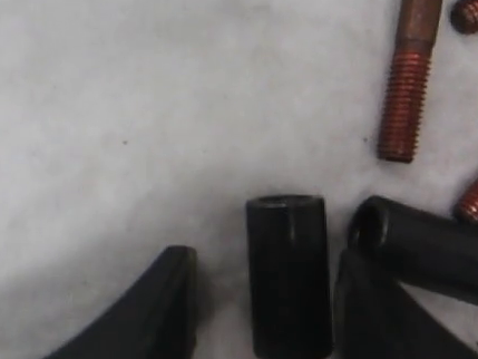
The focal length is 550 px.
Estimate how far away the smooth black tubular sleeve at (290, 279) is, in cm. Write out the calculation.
Real span ≈ 1.7 cm
Endpoints: (250, 282), (329, 278)
Apparent span = sqrt((329 - 250)^2 + (282 - 278)^2) = 79 px
Distance = focal length * real span / apparent span = 550 * 1.7 / 79 = 11.8 cm
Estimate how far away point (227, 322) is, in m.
0.127
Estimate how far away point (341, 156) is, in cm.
13.5
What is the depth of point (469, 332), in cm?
14.2
